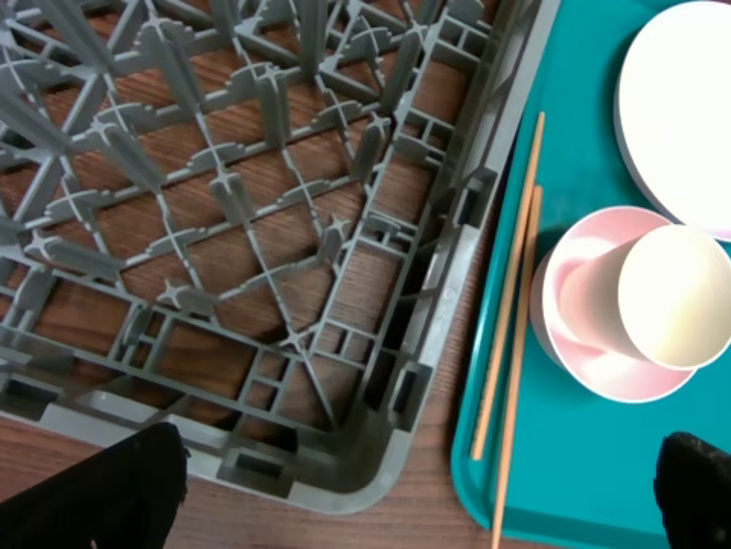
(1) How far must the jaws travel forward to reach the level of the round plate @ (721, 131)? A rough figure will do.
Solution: 13 inches.
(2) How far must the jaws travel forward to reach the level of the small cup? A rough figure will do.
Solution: 6 inches.
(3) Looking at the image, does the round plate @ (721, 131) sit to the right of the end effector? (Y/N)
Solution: Y.
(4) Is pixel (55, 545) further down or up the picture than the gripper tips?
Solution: Down.
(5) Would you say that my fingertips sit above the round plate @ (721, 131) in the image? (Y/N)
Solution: N.
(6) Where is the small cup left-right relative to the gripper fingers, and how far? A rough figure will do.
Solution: 5 inches right.
